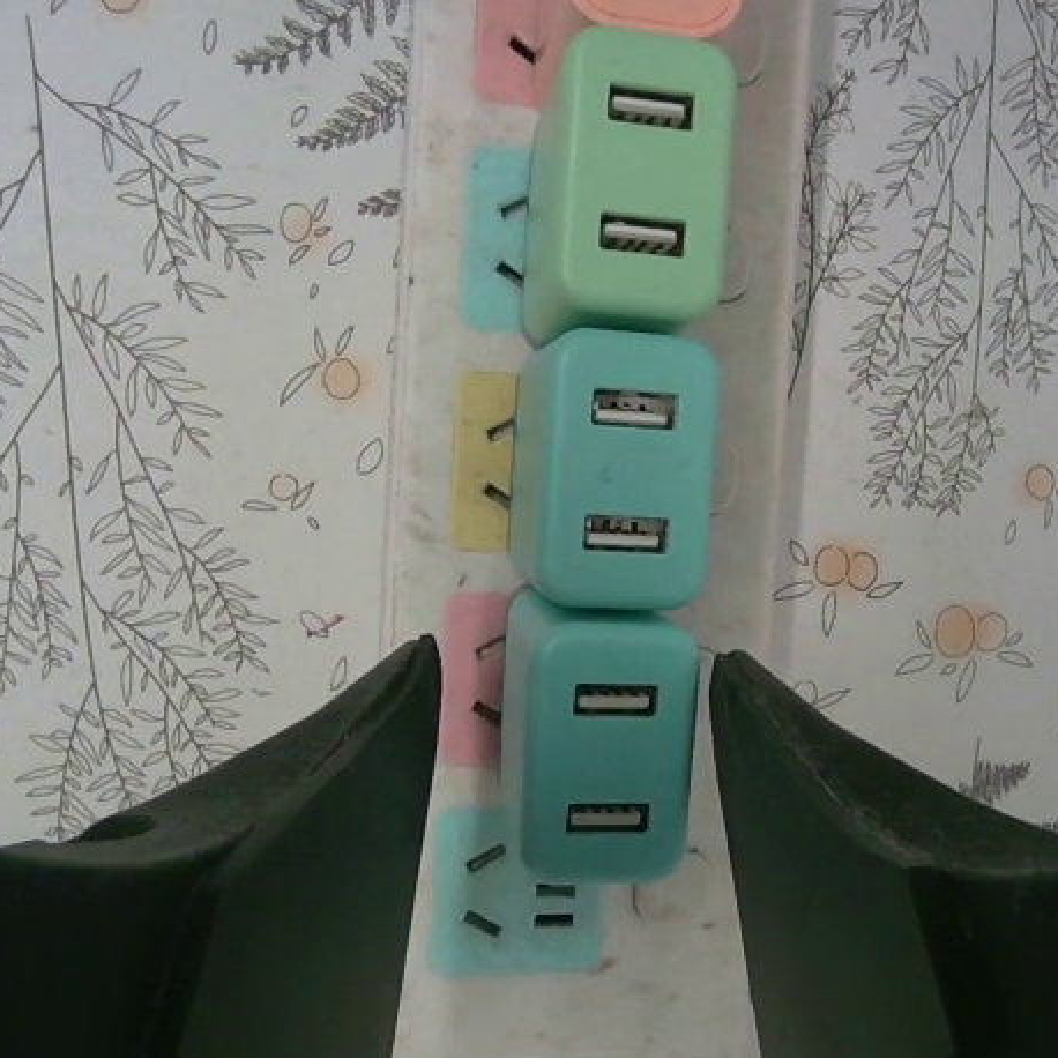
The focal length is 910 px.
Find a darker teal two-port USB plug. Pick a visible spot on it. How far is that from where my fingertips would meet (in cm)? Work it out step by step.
Where the fingertips would meet: pixel (573, 667), depth ≈ 14.9 cm
Darker teal two-port USB plug: pixel (599, 740), depth ≈ 13.3 cm
Forward = object depth − fingertip depth = 13.3 − 14.9 = -1.6 cm
Right of the fingertips ≈ 0.4 cm
Down from the fingertips ≈ 0.9 cm
Straight-line distance = √(forward² + right² + down²) = √((-1.6)² + 0.4² + 0.9²) = 1.9 cm
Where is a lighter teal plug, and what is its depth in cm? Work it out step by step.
Position in the image: (615, 474)
Edge pixels: (603, 609), (623, 330)
Span in pixels = √((623 − 603)² + (609 − 330)²) = 280 px
Actual span ≈ 4.0 cm
Depth = focal length × actual span / span in pixels = 910 × 4.0 / 280 = 13.0 cm
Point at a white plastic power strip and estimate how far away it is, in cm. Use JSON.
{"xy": [777, 463], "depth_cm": 18.3}
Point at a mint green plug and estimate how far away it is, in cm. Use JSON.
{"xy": [634, 185], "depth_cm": 12.8}
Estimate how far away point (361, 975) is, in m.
0.097
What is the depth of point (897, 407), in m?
0.218
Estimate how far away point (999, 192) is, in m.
0.219
